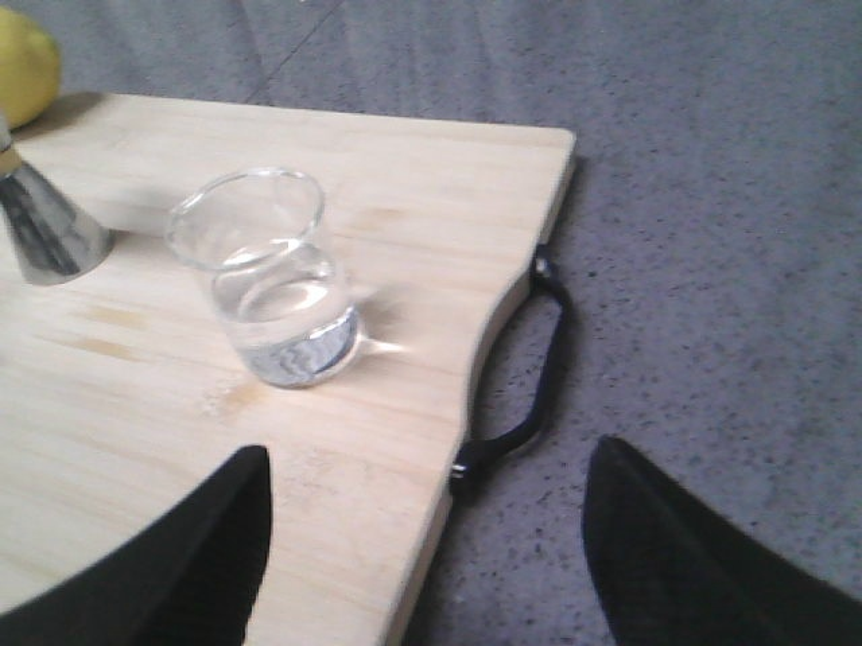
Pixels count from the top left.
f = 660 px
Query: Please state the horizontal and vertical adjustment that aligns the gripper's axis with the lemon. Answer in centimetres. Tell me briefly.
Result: Adjust 21.9 centimetres to the left and 7.7 centimetres up.
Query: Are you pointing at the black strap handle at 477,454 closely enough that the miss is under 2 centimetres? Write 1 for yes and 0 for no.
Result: 0
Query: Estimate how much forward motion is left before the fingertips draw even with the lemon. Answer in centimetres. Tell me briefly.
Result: Still 29.5 centimetres.
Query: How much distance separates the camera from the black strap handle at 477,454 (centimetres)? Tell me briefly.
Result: It's 20.2 centimetres away.
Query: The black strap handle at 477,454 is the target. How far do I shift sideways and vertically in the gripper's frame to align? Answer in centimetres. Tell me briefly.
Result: You'd move 1.3 centimetres to the right and 4.2 centimetres down.
